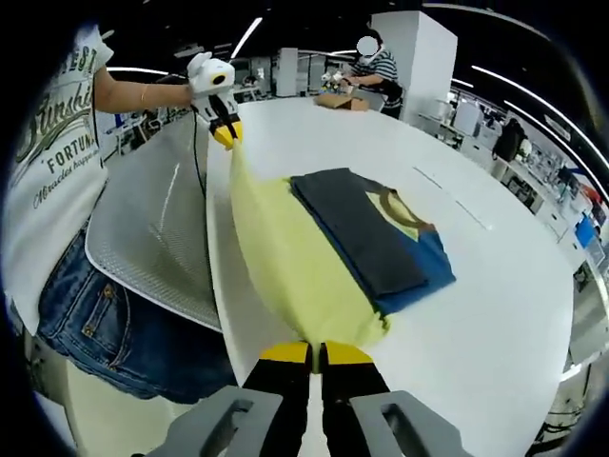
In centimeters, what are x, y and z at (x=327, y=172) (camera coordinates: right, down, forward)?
(3.3, -16.4, 42.8)

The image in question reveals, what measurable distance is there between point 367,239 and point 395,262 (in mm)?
55

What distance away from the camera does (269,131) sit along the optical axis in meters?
0.668

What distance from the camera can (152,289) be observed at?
14.5 cm

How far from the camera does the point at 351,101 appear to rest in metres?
1.078

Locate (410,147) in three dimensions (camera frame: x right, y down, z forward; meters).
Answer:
(0.387, -0.395, 0.665)

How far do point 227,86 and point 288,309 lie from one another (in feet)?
1.226

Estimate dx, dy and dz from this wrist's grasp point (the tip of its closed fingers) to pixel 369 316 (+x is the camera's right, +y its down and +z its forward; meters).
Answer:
(0.053, 0.025, 0.088)

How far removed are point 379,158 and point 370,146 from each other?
4.23 inches

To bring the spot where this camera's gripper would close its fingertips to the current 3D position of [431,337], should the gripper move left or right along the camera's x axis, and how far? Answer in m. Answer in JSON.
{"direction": "right", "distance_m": 0.131}

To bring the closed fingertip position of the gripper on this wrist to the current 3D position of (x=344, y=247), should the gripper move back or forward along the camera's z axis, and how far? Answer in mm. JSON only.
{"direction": "forward", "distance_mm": 151}

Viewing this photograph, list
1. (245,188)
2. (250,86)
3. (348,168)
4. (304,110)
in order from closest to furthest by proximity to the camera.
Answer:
(245,188) → (348,168) → (304,110) → (250,86)

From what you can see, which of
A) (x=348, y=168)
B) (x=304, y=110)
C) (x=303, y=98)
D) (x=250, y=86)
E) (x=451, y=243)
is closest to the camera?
(x=451, y=243)

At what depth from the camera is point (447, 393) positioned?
0.451 ft

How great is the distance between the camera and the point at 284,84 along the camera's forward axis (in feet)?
14.064

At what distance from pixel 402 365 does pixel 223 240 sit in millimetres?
297

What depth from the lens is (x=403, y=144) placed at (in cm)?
67.8

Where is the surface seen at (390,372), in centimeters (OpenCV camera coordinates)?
(7.9, 12.9, 16.6)

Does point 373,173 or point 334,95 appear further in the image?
point 334,95

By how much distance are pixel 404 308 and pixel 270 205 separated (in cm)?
26.2

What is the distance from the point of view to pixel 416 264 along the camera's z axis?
0.895 ft

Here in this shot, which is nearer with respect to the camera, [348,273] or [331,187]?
[348,273]

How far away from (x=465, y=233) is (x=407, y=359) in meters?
0.314

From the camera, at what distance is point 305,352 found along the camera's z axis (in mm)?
93

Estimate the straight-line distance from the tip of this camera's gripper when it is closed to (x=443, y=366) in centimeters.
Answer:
16.2

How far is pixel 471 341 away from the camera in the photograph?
183mm

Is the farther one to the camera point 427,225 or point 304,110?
point 304,110
